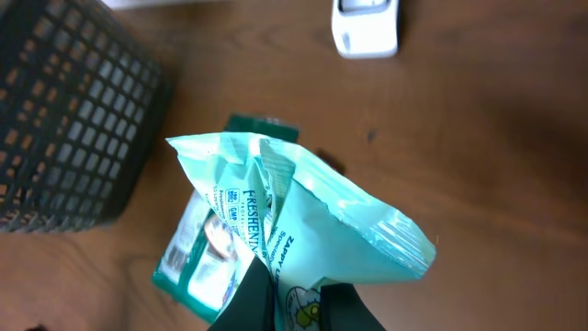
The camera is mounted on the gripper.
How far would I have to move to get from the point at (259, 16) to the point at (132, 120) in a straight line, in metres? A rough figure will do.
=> 0.31 metres
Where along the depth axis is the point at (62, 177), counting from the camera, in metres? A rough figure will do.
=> 0.45 metres
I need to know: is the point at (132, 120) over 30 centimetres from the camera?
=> yes
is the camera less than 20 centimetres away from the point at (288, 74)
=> no
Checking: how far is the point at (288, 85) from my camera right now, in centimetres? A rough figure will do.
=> 49 centimetres
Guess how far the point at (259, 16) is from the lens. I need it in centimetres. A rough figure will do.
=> 58 centimetres
